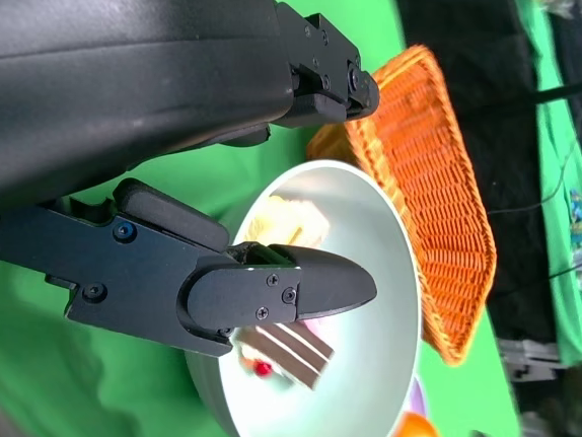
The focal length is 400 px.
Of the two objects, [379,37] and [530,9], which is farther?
[530,9]

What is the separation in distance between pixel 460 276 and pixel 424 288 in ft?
0.508

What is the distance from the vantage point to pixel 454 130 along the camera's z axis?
44.3 centimetres

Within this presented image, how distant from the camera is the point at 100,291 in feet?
0.281

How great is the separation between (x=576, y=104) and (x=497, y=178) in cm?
31.8

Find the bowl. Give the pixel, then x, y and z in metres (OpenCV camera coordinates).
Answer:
(377, 311), at (0.075, 0.081, 0.343)

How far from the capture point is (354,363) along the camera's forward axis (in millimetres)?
337

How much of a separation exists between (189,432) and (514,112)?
81.6cm

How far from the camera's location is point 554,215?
834 mm

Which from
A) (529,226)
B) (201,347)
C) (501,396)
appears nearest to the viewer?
(201,347)

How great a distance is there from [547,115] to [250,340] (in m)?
0.814

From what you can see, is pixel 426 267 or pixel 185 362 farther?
pixel 426 267

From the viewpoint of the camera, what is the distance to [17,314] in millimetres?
215

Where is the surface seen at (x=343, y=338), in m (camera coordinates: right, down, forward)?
(0.046, 0.105, 0.348)

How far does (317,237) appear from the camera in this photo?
0.311 metres

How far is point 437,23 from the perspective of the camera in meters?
0.805

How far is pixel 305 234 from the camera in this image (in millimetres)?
299

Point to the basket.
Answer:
(428, 189)

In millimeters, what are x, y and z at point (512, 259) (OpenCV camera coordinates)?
(522, 96, 914)
